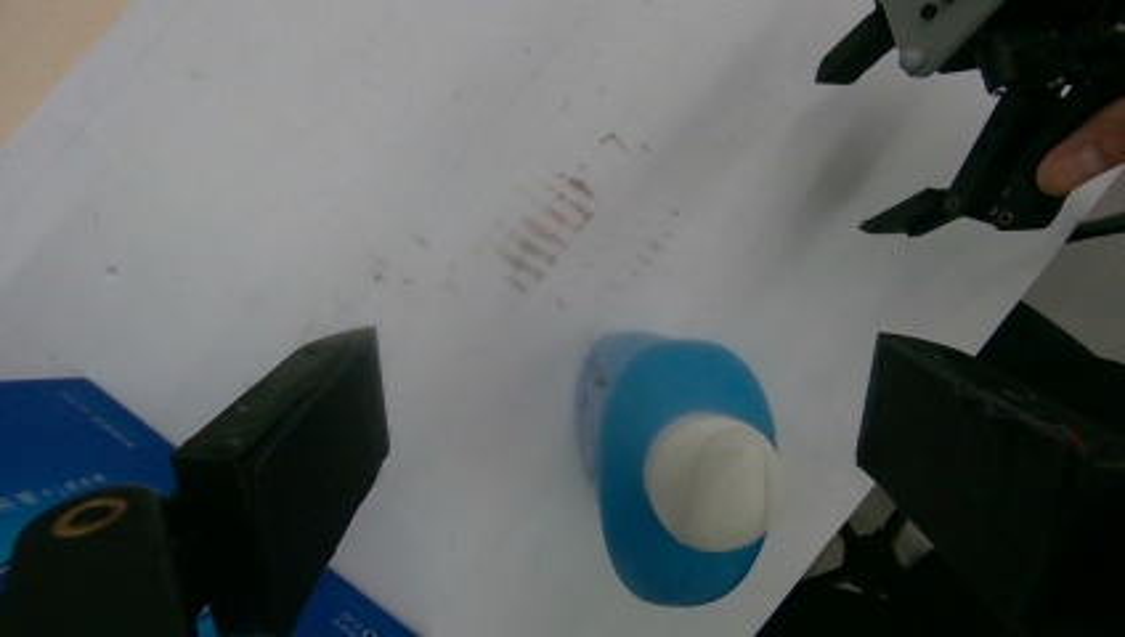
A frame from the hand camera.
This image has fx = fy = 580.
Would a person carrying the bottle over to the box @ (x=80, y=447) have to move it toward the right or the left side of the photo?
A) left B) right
A

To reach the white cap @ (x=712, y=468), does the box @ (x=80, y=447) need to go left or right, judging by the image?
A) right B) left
A

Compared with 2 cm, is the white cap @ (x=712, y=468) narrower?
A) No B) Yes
A

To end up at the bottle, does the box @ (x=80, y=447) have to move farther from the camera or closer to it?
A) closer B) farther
A

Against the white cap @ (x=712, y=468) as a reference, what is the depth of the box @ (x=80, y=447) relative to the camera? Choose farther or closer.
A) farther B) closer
A

